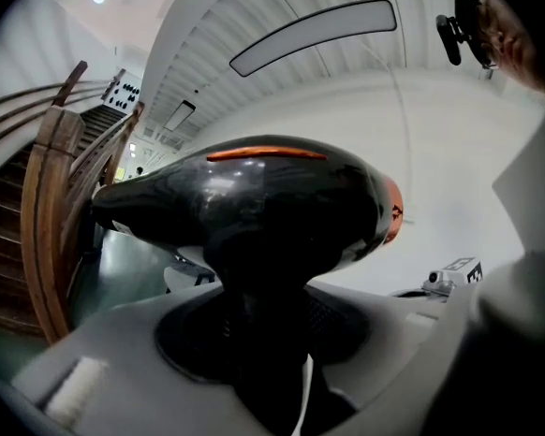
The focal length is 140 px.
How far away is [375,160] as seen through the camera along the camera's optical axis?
0.718 m

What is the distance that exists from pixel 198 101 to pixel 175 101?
0.500 m

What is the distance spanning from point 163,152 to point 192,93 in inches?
103.30

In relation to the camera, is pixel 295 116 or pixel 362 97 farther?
pixel 295 116

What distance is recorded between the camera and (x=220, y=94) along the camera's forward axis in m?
1.527

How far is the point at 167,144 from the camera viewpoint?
10.221ft

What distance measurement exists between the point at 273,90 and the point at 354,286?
209.6cm

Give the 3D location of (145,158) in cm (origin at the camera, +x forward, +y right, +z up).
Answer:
(358.1, -435.2, 202.3)

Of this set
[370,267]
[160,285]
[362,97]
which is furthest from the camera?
[160,285]

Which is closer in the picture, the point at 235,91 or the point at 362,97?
the point at 362,97

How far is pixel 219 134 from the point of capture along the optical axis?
193.8 centimetres

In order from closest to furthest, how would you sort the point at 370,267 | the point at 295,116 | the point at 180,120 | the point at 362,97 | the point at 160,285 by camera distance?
the point at 370,267 < the point at 362,97 < the point at 295,116 < the point at 160,285 < the point at 180,120

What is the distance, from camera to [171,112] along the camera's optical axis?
2007 millimetres

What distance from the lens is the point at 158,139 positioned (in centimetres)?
290.3

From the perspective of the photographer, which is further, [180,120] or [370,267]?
[180,120]

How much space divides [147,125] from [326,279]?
4.462 m

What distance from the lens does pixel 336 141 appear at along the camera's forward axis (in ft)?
2.876

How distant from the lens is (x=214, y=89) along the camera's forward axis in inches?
56.40

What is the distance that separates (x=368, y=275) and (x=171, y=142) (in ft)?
15.609

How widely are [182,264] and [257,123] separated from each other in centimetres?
171.1

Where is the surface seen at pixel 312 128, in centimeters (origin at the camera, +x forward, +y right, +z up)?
(101.0, 33.0, 72.4)

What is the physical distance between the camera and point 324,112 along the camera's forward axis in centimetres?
96.8

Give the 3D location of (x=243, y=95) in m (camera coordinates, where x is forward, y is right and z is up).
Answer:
(1.535, -0.377, 1.680)
